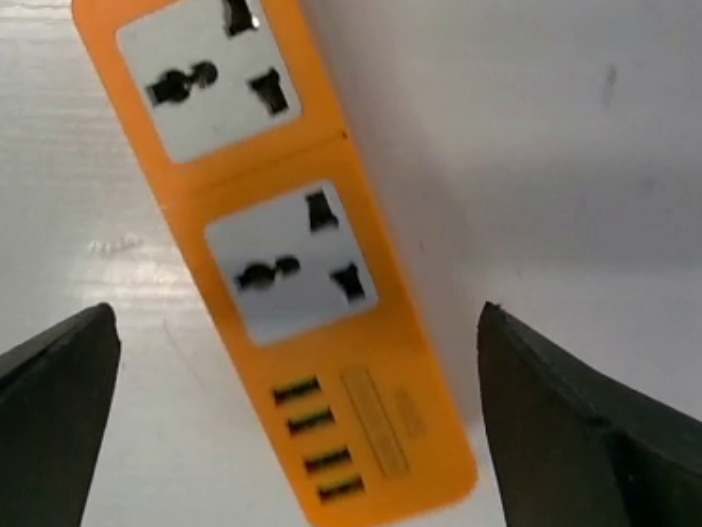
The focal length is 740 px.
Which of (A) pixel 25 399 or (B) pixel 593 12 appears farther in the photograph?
(B) pixel 593 12

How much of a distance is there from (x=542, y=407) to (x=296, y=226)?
8.2cm

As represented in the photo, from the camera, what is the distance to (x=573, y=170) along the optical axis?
19.8 cm

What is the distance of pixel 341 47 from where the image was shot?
18.8 cm

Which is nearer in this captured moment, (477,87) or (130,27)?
(130,27)

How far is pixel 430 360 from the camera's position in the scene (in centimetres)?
18.1

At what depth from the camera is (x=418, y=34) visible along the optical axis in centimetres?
18.7

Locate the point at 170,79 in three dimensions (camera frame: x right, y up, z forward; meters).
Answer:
(-0.040, 0.040, 0.160)

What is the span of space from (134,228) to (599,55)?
5.19 inches

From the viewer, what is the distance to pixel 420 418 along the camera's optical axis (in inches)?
7.31

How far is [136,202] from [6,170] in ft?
0.12

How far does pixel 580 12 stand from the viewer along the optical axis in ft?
0.61

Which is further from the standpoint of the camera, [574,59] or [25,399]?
[574,59]

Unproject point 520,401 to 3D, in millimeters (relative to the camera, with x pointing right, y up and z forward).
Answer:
(26, -21, 116)

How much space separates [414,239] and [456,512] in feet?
0.29

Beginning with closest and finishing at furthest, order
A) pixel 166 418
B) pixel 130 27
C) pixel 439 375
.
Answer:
pixel 130 27 → pixel 439 375 → pixel 166 418

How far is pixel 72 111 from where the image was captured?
0.19 metres

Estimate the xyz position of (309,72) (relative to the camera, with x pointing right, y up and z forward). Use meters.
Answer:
(-0.009, 0.042, 0.159)

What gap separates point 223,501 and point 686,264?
15.3 cm

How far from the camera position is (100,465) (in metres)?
0.23

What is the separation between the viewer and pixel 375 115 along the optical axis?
7.64 inches

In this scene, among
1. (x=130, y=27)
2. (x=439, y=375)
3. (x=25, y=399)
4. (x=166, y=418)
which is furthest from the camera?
(x=166, y=418)

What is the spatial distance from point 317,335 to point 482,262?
55mm
